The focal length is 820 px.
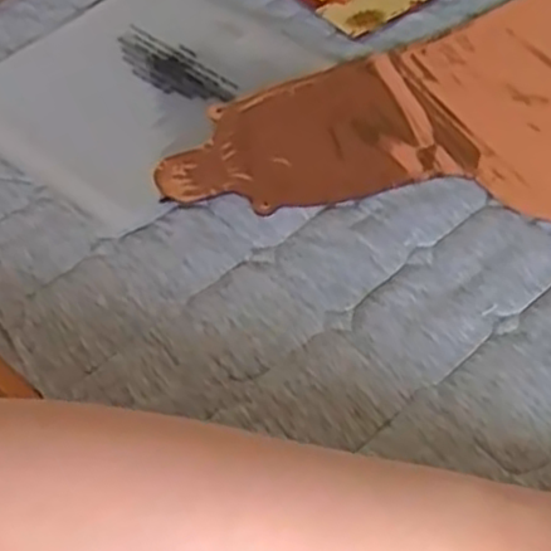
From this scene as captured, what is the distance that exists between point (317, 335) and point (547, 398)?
0.12 m

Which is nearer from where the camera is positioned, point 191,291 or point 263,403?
point 263,403

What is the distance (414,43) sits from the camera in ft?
1.92

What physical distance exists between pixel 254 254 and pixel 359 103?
0.14 m

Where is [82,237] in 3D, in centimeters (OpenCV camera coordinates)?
(-11.1, -2.2, 48.9)

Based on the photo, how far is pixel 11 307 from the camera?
473mm

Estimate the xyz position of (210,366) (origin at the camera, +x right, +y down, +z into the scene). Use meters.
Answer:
(-0.033, 0.048, 0.429)

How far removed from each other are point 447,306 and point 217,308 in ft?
0.41

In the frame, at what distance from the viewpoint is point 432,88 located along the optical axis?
0.56 m

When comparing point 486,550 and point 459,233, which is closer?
point 486,550

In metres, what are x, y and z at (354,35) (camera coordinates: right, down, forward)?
(0.058, -0.174, 0.599)

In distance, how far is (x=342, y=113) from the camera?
53.8cm

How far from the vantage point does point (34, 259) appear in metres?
0.48

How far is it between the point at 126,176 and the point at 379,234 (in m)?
0.18

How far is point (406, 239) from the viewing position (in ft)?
1.54

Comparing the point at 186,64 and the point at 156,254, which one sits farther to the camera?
the point at 186,64

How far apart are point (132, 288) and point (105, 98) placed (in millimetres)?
180

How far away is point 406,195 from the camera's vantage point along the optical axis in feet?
1.60

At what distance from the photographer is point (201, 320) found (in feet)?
1.47

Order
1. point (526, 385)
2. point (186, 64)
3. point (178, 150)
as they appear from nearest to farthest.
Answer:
point (526, 385), point (178, 150), point (186, 64)

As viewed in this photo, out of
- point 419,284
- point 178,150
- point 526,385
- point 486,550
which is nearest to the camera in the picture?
point 486,550

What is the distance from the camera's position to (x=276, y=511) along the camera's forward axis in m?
0.31

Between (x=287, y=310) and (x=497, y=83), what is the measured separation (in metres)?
0.23
